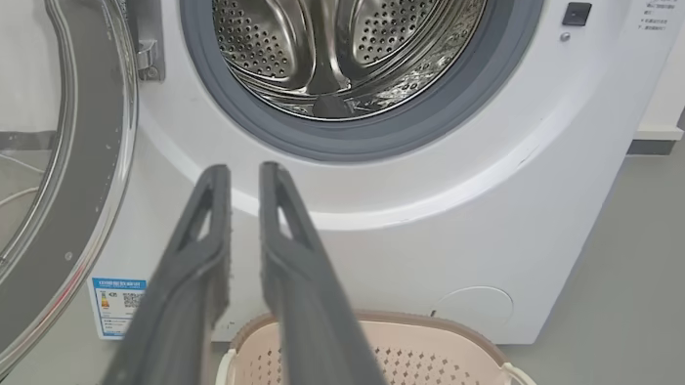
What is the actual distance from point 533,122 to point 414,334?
27.4 cm

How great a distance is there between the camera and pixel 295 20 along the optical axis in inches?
32.03

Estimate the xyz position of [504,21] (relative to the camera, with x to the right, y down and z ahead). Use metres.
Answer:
(0.157, -0.169, 0.491)

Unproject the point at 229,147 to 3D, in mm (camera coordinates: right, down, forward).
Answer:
(-125, -49, 514)

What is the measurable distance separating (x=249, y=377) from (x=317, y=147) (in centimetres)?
26.7

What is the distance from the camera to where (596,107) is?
53.3 cm

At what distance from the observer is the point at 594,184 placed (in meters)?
0.593

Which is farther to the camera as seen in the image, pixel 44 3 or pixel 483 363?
pixel 483 363

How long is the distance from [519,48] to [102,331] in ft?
2.022

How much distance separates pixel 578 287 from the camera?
914 mm

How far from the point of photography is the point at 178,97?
0.472 metres

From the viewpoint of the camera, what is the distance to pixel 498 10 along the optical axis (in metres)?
0.495

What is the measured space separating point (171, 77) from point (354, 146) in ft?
0.689

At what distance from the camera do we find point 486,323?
0.708 meters

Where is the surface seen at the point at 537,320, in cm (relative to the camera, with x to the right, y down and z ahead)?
(25.9, 17.1, 72.3)

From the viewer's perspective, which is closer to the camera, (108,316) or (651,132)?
(108,316)

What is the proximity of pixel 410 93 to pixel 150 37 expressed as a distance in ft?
0.951

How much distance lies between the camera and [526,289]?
0.680 m

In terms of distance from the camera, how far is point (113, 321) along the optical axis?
615 mm

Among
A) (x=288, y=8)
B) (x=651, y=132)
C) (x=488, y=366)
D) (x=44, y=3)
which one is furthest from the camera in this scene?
(x=651, y=132)

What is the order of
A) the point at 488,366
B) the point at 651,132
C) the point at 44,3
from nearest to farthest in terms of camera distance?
the point at 44,3 < the point at 488,366 < the point at 651,132

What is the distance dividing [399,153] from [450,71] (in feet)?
0.343

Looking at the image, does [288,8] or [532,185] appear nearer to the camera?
[532,185]
